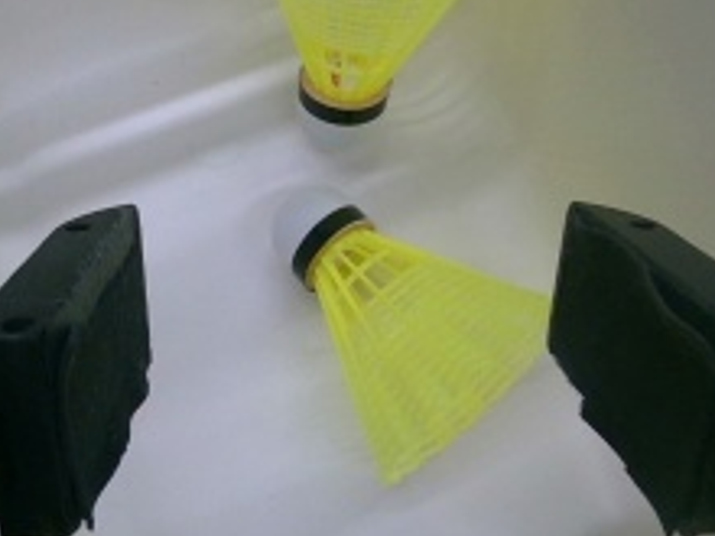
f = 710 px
Taking depth into account, point <638, 82> and point <177, 222> are 16.0 cm apart.
The range from the camera to point <112, 518> is 20.1 cm.
Taking depth into account, point <86, 170> and point <502, 86> are 13.8 cm apart.
From where the picture was taken, point <502, 86> is about 23.9 cm away.
